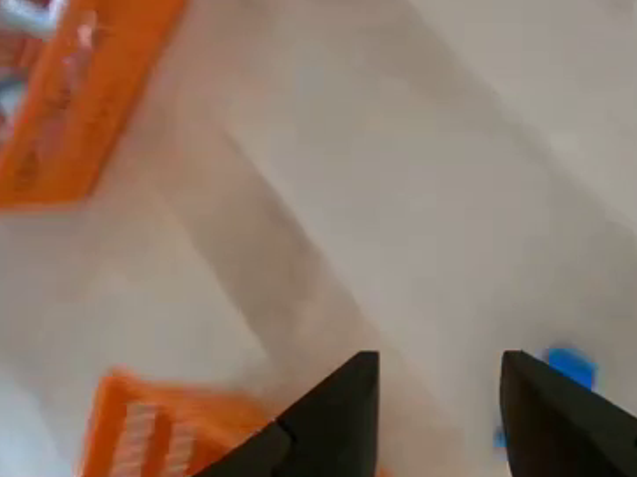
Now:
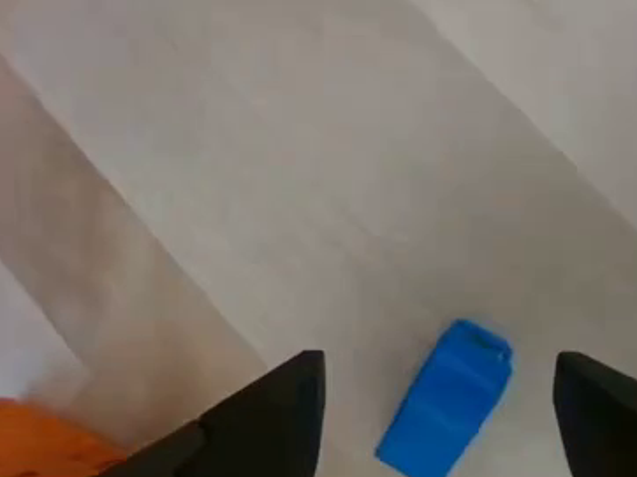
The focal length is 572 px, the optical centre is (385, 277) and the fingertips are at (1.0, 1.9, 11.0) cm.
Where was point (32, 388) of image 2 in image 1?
[232, 382]
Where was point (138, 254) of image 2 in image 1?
[323, 291]
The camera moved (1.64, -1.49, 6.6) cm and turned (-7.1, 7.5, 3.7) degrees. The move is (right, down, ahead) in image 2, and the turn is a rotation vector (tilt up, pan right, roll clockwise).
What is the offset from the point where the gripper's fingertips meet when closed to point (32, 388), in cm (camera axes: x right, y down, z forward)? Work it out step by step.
Match in image 1: (232, 382)
Lens distortion: small
Corrected for the turn = (232, 382) rotated by (7.1, -7.5, -3.7) degrees = (157, 325)
Disparity in x = 157 - 32 = 125 px
Pixels from centre = 157 - 385 = -228 px
Depth = (focal length * move right - pixels from centre * move ahead) / disparity = (572 * 1.64 - (-228) * 6.6) / 125 = (938.08 - (-1504.8)) / 125 = 2442.88 / 125 = 19.5 cm
Right of the camera ≈ -12.2 cm
Down from the camera ≈ 3.8 cm
Offset = (right, down, depth) - fingertips = (-12.2, 3.8, 19.5) - (1.0, 1.9, 11.0) = (-13.2, 1.9, 8.5) cm
Between the fingers? no
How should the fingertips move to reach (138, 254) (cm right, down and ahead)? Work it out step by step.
Match in image 1: (323, 291)
Lens distortion: small
Corrected for the turn = (323, 291) rotated by (7.1, -7.5, -3.7) degrees = (244, 226)
Disparity in x = 244 - 138 = 106 px
Pixels from centre = 244 - 385 = -141 px
Depth = (focal length * move right - pixels from centre * move ahead) / disparity = (572 * 1.64 - (-141) * 6.6) / 106 = (938.08 - (-930.6)) / 106 = 1868.68 / 106 = 17.6 cm
Right of the camera = (x - centre x) * depth / focal length = (138 - 385) * 17.6 / 572 = -7.6 cm
Down from the camera = (y - centre y) * depth / focal length = (254 - 277) * 17.6 / 572 = -0.7 cm
Offset = (right, down, depth) - fingertips = (-7.6, -0.7, 17.6) - (1.0, 1.9, 11.0) = (-8.6, -2.6, 6.6) cm
Between the fingers? no
